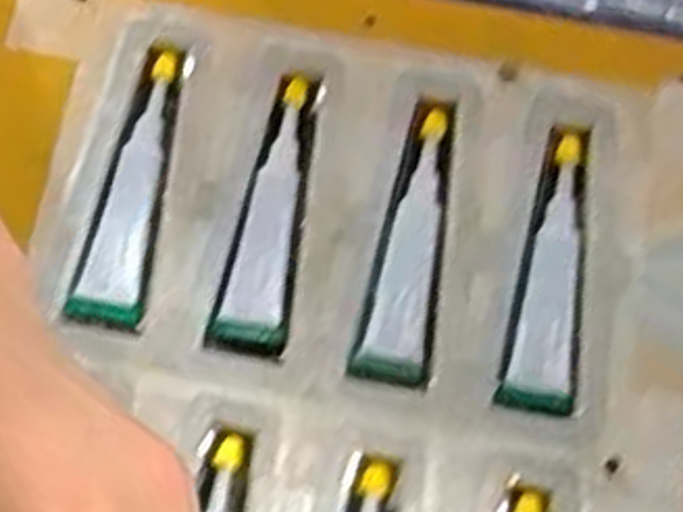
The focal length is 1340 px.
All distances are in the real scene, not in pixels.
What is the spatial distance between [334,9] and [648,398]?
0.149 m

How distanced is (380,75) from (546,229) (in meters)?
0.069

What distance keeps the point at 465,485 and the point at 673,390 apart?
2.60 inches

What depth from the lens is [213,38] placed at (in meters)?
0.412

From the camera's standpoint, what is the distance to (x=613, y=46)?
42.3 cm

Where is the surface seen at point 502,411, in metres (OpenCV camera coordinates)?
(0.045, 0.044, 0.383)

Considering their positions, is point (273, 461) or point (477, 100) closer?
point (273, 461)

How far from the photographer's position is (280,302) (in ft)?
1.275

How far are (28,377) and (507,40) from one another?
19.9cm

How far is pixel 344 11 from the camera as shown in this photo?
0.418m

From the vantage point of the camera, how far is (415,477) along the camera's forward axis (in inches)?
14.65

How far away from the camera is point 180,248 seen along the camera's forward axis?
392 millimetres

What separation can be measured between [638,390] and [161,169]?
0.151m

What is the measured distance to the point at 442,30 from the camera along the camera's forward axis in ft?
1.378

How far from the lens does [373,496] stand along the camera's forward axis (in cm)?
37.6

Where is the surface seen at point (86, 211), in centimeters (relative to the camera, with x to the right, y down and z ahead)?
(-7.6, -1.3, 39.4)

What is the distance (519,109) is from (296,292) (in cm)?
9.0

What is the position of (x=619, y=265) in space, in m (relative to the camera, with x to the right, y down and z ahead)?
(0.080, 0.003, 0.400)

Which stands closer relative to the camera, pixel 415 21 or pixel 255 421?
pixel 255 421

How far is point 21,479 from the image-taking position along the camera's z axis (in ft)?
0.899
